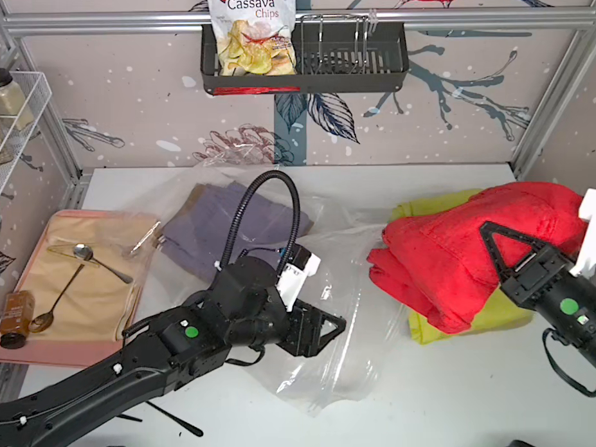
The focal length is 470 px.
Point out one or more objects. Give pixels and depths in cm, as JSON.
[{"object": "metal spoon", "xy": [43, 321], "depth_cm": 93.8}, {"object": "amber sauce bottle", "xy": [18, 314], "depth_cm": 91.9}, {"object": "yellow spice jar", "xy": [4, 98], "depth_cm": 81.8}, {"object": "pink tray with beige mat", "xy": [82, 274], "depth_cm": 102.7}]
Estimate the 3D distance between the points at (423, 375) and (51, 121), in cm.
100.7
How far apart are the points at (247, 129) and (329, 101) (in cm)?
21.9
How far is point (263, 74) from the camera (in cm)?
89.0
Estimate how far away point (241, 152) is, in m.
1.233
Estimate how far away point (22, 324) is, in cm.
91.8
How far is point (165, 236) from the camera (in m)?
1.015
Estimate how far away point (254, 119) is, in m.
1.198
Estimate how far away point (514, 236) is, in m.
0.517
